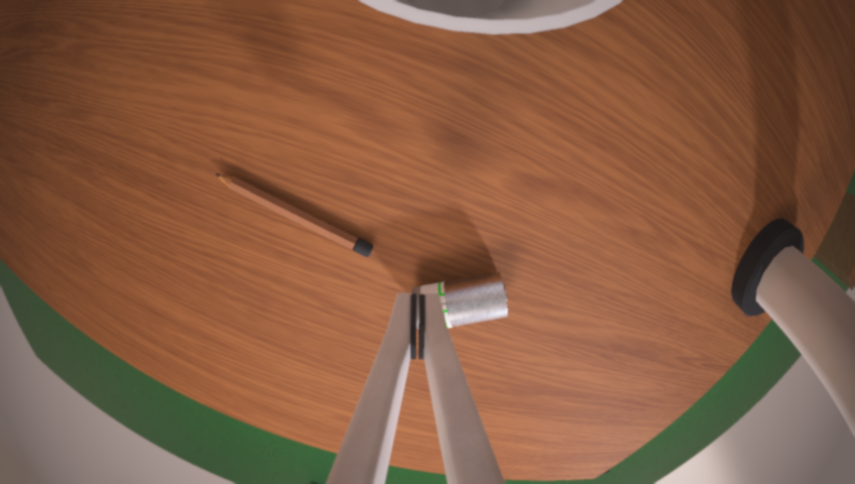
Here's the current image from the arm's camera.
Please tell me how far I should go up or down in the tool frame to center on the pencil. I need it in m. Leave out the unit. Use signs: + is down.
-0.022

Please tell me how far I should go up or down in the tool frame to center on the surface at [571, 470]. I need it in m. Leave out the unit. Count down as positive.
+0.348

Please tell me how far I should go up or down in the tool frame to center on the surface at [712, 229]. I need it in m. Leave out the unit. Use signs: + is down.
-0.014

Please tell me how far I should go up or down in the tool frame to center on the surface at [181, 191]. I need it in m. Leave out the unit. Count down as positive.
-0.038

